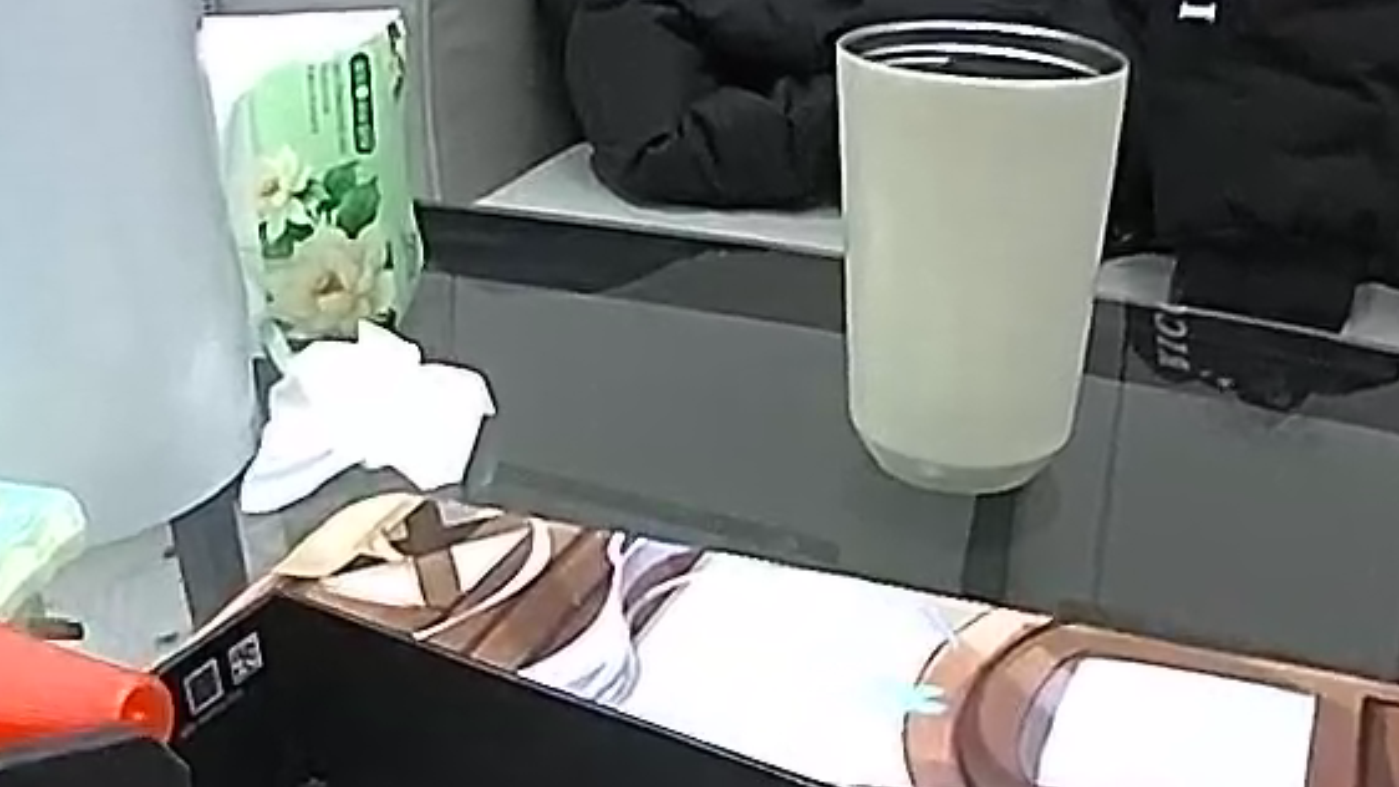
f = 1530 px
[request] Compared with 40mm, is the beige cup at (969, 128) wider? Answer yes or no.
[reply] yes
[request] hey, quick one: which side does the beige cup need to scoot toward to be centred horizontally in the picture?
[reply] left
